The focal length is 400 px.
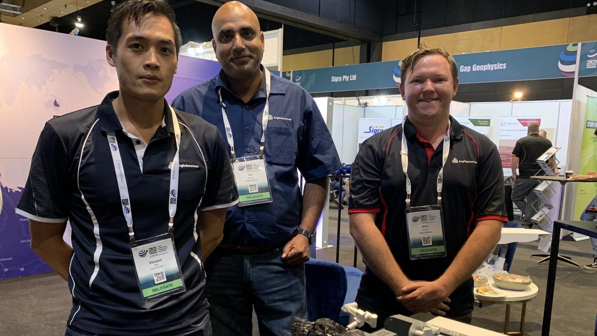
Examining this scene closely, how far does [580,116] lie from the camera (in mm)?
6152

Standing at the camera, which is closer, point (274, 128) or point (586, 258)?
point (274, 128)

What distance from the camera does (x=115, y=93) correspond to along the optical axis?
114 cm

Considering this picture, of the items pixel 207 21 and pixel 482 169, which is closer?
pixel 482 169

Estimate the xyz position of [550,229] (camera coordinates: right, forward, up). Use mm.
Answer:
(4002, 6371, -981)

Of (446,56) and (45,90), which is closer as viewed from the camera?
(446,56)

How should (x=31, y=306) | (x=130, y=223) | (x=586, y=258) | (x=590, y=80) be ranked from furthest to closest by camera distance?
(x=590, y=80) > (x=586, y=258) > (x=31, y=306) > (x=130, y=223)

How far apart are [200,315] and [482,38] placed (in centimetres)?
1007

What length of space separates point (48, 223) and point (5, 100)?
3.78 m

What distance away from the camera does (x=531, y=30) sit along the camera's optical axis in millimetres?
8781

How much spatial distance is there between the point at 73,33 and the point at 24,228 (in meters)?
2.29

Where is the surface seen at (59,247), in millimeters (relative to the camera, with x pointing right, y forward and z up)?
(-636, 1070, -211)

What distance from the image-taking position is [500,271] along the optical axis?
10.8 ft

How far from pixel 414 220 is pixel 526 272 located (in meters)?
4.06

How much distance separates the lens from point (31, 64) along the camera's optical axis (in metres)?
4.07

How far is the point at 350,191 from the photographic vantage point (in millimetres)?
1603

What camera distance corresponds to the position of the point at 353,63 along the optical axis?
11570mm

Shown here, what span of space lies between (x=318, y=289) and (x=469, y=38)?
9222 mm

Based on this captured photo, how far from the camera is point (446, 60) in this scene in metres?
1.47

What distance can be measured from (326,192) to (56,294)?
130 inches

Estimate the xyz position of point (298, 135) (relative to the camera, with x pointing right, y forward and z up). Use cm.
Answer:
(0, 155, 13)

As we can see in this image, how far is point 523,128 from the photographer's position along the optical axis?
7723 millimetres

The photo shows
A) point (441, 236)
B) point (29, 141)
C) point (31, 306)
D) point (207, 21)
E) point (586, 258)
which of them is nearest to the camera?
point (441, 236)
